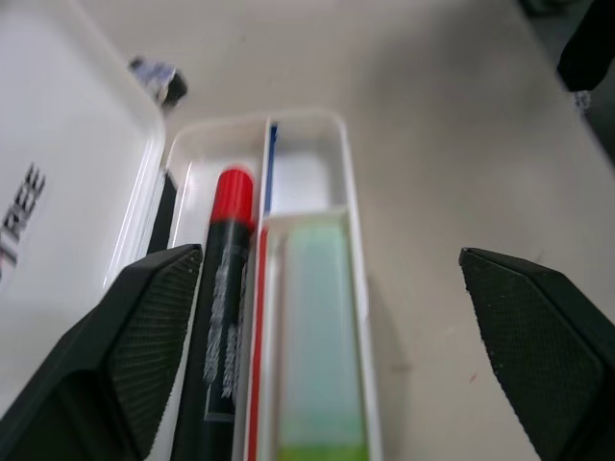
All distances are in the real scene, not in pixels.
A straight line from the spot at pixel (279, 335) to the spot at pixel (57, 201) would be 88 mm long.
The distance from the spot at pixel (19, 315) to the light-green highlighter seen at (323, 337) is 95 mm.
The 3D distance between the spot at pixel (104, 45) and the spot at pixel (148, 123) comes to 33 mm.
distance from the spot at pixel (253, 341) to the spot at pixel (379, 383) is roughly 49 mm
Seen from the camera, of the spot at pixel (57, 201) and the light-green highlighter seen at (323, 337) the further one is the light-green highlighter seen at (323, 337).
